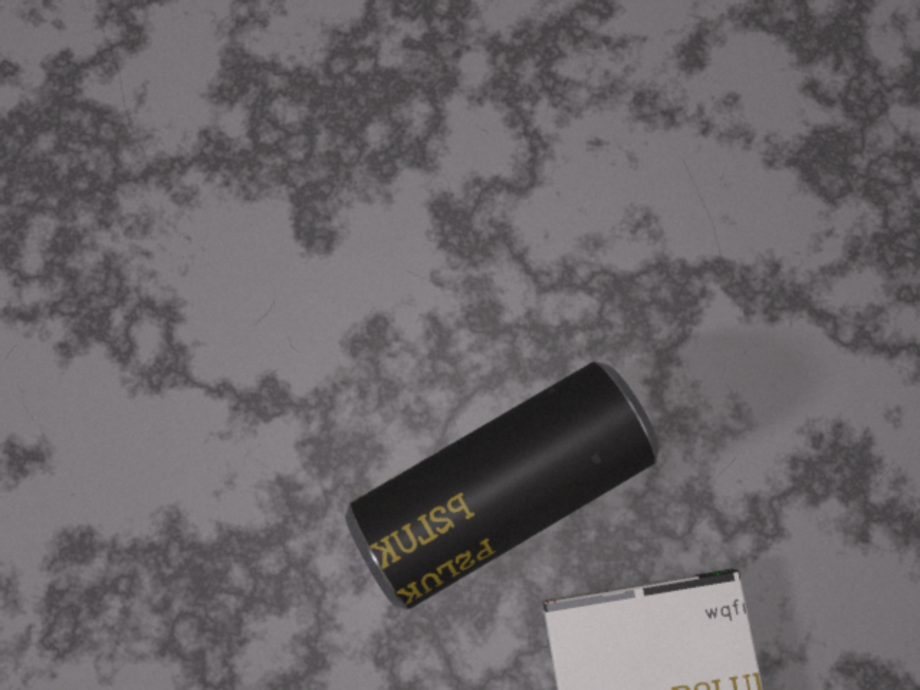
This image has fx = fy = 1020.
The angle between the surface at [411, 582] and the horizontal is 39 degrees.
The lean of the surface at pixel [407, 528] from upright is 81 degrees.
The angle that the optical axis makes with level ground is 81 degrees.
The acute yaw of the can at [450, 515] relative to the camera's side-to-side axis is 30 degrees.
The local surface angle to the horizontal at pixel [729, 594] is 0 degrees.
